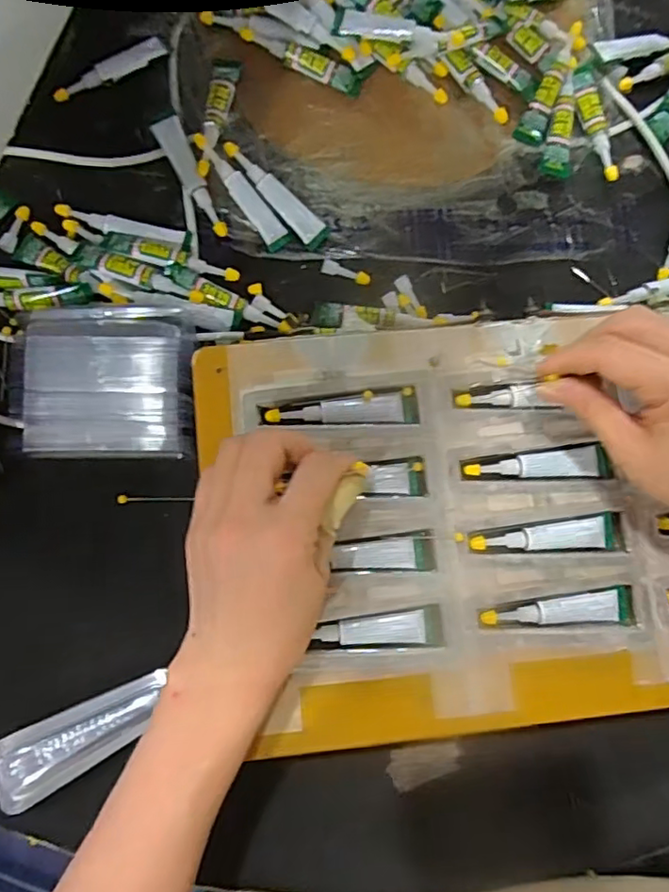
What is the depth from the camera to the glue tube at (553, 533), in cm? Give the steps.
Opposite edges: (468, 539), (619, 533)
Real size across the line of sight ≈ 8.6 cm
Apparent size = √((619 − 468)² + (539 − 533)²) = 151 px
Focal length ≈ 600 px
Depth = focal length × real size / apparent size = 600 × 8.6 / 151 = 34.2 cm
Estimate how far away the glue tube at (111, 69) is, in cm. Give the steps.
Opposite edges: (53, 98), (164, 44)
Real size across the line of sight ≈ 8.2 cm
Apparent size = √((164 − 53)² + (98 − 44)²) = 123 px
Depth = focal length × real size / apparent size = 600 × 8.2 / 123 = 40.0 cm
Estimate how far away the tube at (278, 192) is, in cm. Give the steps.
Opposite edges: (223, 144), (322, 242)
Real size across the line of sight ≈ 9.0 cm
Apparent size = √((322 − 223)² + (242 − 144)²) = 139 px
Depth = focal length × real size / apparent size = 600 × 9.0 / 139 = 38.8 cm
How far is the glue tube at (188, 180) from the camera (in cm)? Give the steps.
Opposite edges: (162, 118), (220, 235)
Real size across the line of sight ≈ 8.4 cm
Apparent size = √((220 − 162)² + (235 − 118)²) = 131 px
Depth = focal length × real size / apparent size = 600 × 8.4 / 131 = 38.5 cm
